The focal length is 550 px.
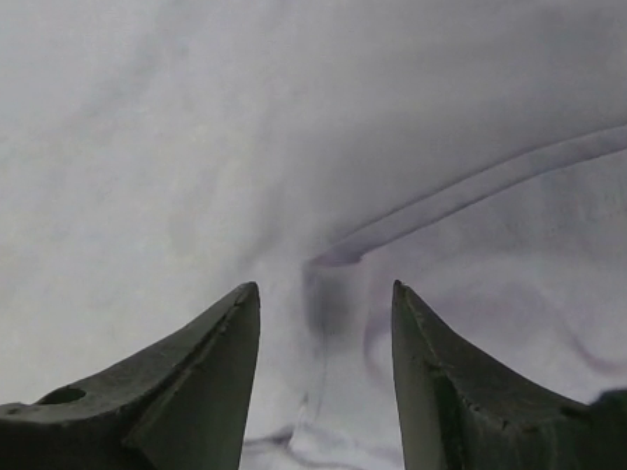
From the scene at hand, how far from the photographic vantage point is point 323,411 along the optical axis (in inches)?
8.42

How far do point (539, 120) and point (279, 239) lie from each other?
0.10 meters

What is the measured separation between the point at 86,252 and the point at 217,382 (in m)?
0.11

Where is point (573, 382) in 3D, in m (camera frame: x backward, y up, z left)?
(-0.211, -0.058, -0.103)

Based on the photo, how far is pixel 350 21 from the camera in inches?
6.76

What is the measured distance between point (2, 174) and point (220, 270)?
7.8 cm

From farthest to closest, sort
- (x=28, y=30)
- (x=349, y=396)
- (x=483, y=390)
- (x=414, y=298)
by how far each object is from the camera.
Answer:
1. (x=349, y=396)
2. (x=28, y=30)
3. (x=414, y=298)
4. (x=483, y=390)

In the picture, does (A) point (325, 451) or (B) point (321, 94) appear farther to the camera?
(A) point (325, 451)

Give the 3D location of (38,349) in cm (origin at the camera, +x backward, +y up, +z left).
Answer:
(-20.5, -4.1, 10.0)

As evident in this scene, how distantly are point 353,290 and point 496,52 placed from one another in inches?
3.71

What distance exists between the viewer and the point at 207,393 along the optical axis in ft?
0.32

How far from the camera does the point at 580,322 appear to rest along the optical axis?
0.668 feet

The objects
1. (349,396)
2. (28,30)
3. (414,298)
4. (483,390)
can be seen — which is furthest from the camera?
(349,396)

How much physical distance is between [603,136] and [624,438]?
17.8cm

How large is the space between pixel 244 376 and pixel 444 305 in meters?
0.10

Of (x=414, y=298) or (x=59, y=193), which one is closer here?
(x=414, y=298)

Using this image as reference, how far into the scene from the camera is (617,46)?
0.571 feet

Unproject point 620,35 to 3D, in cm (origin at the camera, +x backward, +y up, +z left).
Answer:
(-17.3, 6.5, -10.1)

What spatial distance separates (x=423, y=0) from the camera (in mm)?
170

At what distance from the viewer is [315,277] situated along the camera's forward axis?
0.20 m

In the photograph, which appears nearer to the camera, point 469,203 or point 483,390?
point 483,390

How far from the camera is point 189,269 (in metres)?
0.20

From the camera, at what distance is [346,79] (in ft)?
0.58
